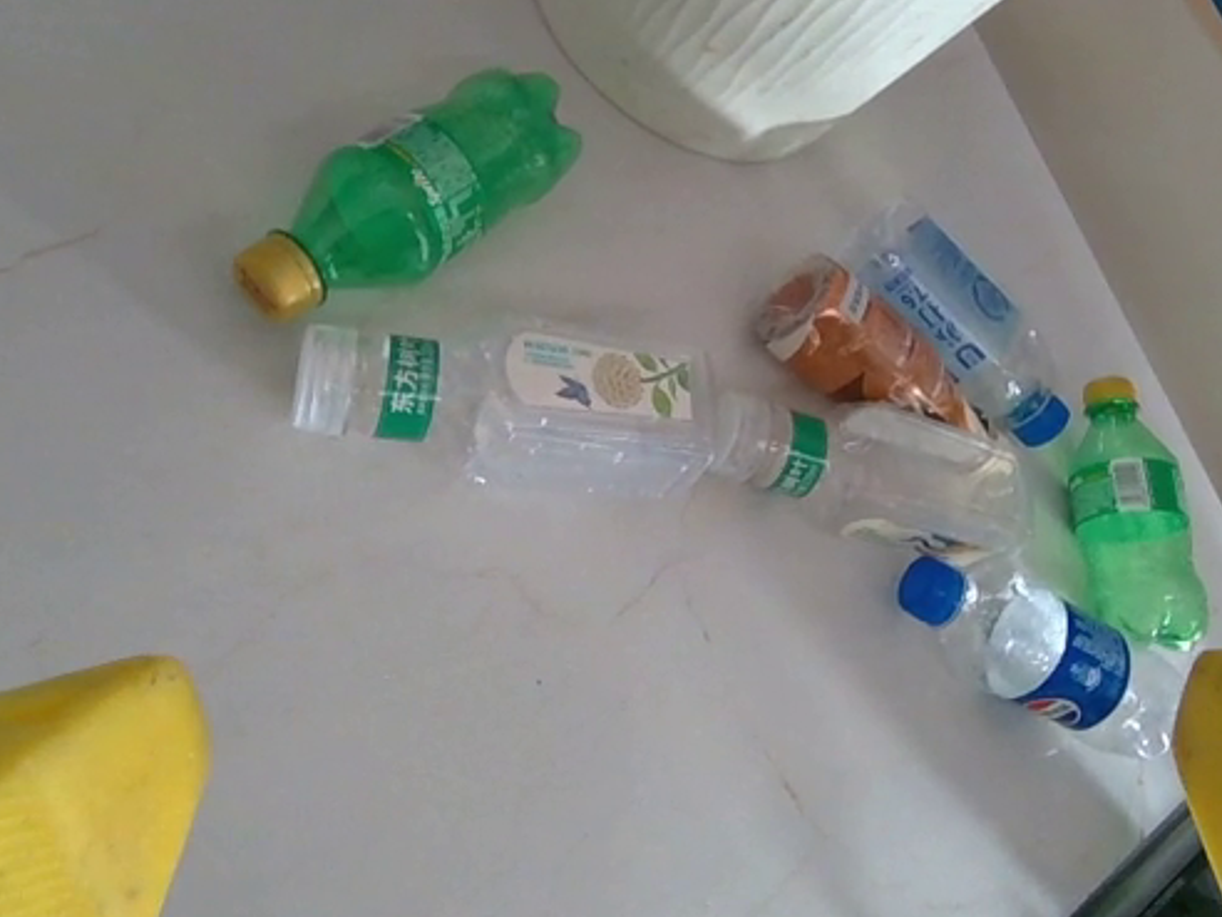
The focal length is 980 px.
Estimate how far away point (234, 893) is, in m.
0.306
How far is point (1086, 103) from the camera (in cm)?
78.7
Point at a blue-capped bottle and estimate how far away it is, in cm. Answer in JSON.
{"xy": [1022, 642], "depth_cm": 46.8}
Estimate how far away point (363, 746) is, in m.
0.342
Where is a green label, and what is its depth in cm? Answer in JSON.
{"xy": [413, 356], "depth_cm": 36.4}
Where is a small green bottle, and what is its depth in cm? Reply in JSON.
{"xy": [398, 200], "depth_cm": 37.1}
